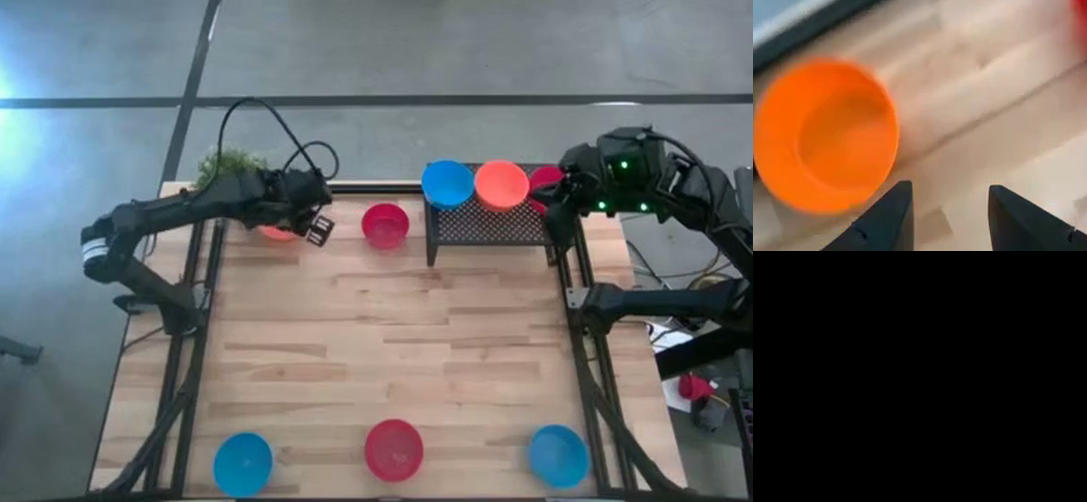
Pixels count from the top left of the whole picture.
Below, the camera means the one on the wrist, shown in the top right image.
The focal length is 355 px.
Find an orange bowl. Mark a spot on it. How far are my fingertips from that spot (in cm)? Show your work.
Where the fingertips would meet: at (955, 199), depth ≈ 11.0 cm
Orange bowl: at (826, 134), depth ≈ 33.1 cm
Ahead = object depth − fingertip depth = 33.1 − 11.0 = 22.1 cm
Right of the fingertips ≈ -10.0 cm
Down from the fingertips ≈ -2.2 cm
Distance = √(ahead² + right² + down²) = √(22.1² + (-10.0)² + (-2.2)²) = 24.4 cm
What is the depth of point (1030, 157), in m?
0.314
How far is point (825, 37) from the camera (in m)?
0.353
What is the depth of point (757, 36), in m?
0.356
